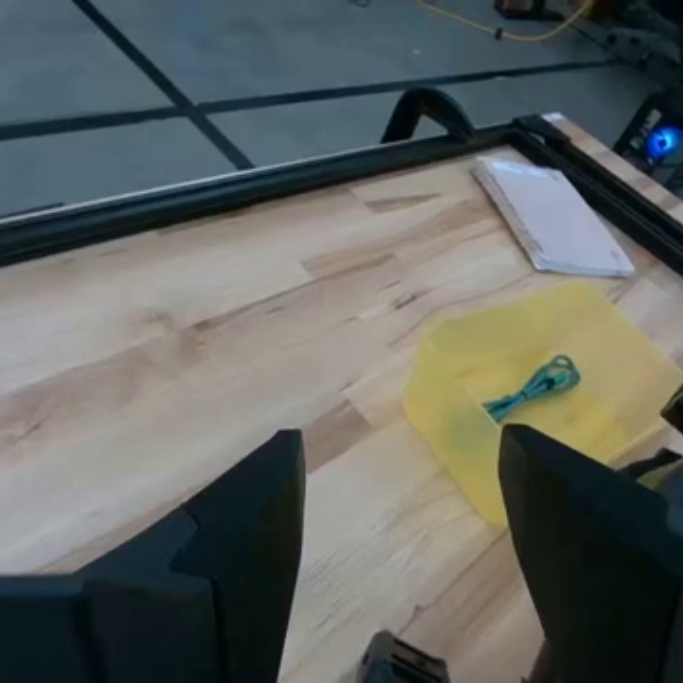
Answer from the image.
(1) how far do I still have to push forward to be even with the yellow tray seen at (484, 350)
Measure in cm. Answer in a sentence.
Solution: Ignoring sideways offset, the yellow tray is ahead of the fingertips along the gripper's axis by 35.7 centimetres.
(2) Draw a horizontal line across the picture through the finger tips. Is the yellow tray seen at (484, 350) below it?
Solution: No.
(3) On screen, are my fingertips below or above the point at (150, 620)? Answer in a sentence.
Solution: The fingertips appear above the point at (150, 620) in the photo.
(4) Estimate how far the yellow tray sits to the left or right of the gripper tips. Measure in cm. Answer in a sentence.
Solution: The lateral move that lines the hand up with the yellow tray is 9.8 centimetres to the right.
